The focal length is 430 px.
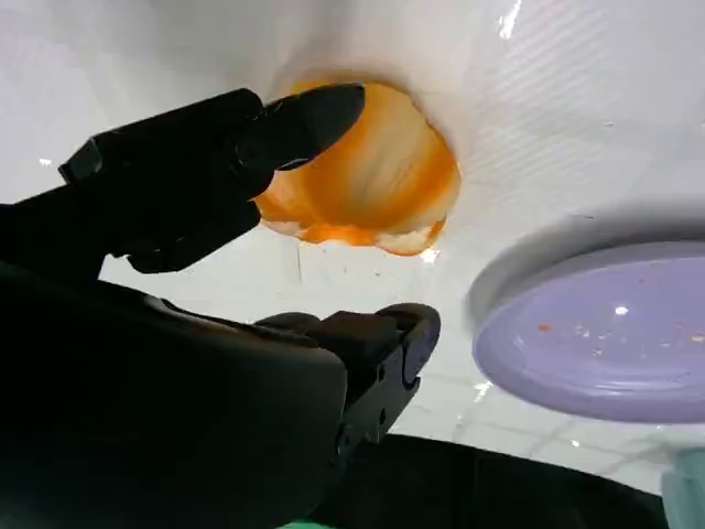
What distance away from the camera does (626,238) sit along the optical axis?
0.218 m

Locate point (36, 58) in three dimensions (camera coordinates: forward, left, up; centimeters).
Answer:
(20.2, 14.9, 10.0)

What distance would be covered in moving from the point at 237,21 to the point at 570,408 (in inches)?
12.91

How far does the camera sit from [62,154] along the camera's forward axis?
0.819 ft

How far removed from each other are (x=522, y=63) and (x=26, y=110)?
0.811 ft

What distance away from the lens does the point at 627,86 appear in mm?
162

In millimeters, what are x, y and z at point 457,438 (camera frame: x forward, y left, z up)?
(478, -116, -188)

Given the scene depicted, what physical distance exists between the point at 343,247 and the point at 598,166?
142 millimetres

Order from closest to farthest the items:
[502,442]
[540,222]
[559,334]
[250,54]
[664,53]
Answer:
[664,53] → [250,54] → [540,222] → [559,334] → [502,442]

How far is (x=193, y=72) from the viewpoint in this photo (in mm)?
193

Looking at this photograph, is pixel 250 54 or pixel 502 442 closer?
pixel 250 54

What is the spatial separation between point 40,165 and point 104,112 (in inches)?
2.98

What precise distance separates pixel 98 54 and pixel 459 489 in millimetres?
748

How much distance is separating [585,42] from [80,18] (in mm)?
203

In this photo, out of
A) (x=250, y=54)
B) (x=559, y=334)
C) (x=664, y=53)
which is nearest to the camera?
(x=664, y=53)

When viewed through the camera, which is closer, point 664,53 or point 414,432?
point 664,53

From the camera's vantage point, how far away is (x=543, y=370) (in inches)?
12.48

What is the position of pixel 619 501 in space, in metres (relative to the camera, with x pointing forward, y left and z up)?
(0.752, -0.469, -0.411)

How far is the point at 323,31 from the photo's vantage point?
0.553ft

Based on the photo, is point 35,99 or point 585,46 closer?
point 585,46

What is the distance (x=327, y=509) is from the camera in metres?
0.665

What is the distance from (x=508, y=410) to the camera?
406 millimetres

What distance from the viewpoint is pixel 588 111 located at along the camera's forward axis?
17.2 cm
